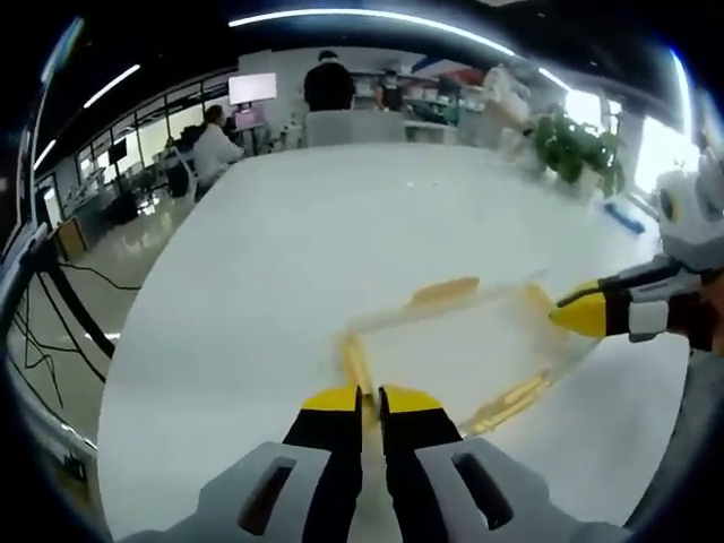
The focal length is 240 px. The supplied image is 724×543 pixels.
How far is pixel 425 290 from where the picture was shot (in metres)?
0.212

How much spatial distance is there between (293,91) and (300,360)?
4100mm

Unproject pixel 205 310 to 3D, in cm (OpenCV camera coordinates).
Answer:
(-15.7, 3.6, 19.0)

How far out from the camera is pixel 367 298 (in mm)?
206

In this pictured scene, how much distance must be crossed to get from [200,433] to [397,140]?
110.7 centimetres

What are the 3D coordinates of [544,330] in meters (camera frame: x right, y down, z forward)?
(0.155, 0.051, 0.166)

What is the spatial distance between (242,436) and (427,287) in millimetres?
191

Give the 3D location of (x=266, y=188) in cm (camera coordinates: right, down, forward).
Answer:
(-21.9, -18.1, 46.0)

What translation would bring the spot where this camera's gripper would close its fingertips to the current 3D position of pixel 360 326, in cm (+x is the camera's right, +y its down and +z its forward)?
(-0.4, -0.9, 5.7)

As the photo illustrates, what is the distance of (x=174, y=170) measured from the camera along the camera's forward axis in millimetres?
2073

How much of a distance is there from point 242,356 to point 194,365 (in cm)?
4.7

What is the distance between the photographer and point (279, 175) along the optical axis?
531 mm

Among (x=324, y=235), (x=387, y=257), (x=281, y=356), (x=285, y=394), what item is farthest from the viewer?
(x=324, y=235)

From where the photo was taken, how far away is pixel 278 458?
0.162 feet

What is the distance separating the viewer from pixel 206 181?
1.359 meters

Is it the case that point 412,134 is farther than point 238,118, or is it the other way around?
point 412,134

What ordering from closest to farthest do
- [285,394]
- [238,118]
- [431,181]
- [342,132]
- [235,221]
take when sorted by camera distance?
[285,394]
[235,221]
[431,181]
[342,132]
[238,118]

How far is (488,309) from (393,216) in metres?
0.192

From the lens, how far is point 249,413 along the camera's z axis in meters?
0.122

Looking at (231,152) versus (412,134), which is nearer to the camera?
(231,152)

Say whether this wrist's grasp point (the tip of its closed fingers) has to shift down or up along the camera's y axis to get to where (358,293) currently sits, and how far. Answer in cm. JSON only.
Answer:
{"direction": "up", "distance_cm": 3.2}

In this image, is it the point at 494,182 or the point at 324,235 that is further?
the point at 494,182

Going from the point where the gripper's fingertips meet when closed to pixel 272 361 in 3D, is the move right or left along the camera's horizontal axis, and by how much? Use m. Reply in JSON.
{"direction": "left", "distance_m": 0.067}

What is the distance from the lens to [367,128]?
0.869m

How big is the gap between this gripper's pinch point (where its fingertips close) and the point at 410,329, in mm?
64

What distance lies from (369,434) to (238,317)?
0.145m

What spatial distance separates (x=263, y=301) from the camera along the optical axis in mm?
202
